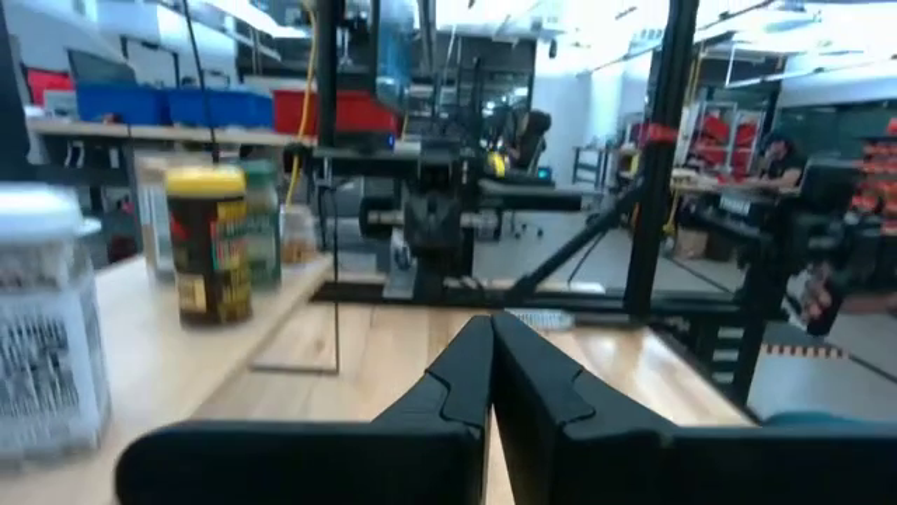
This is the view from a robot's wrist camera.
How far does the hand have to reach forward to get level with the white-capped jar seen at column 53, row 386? About 5.7 centimeters
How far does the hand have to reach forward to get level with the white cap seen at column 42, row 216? About 7.0 centimeters
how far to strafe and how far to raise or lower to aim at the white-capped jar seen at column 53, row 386 Left by 17.2 centimeters / down by 5.7 centimeters
